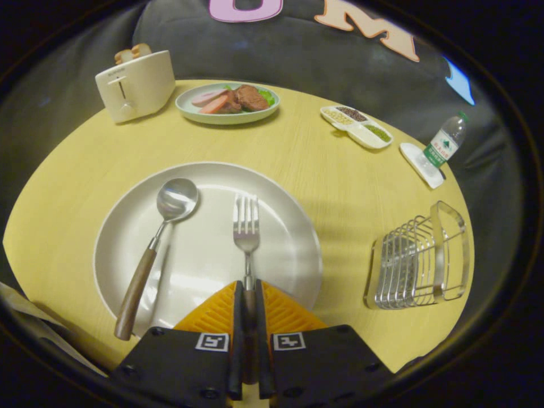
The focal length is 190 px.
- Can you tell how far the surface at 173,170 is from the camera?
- ~0.185 m
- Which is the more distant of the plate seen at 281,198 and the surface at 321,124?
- the surface at 321,124
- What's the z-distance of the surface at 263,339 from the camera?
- ~0.065 m
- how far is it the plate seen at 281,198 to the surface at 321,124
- ~0.253 m
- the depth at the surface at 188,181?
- ~0.193 m
